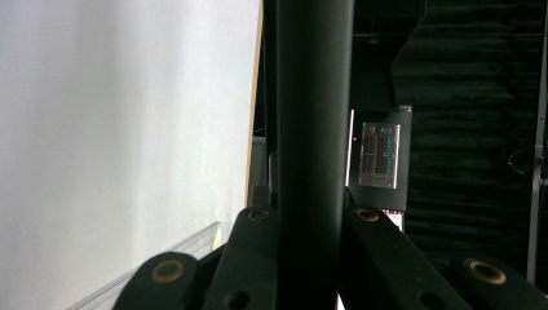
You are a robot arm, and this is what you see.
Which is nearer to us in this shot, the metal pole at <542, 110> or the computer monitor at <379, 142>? The computer monitor
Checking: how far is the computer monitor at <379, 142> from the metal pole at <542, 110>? About 128 cm
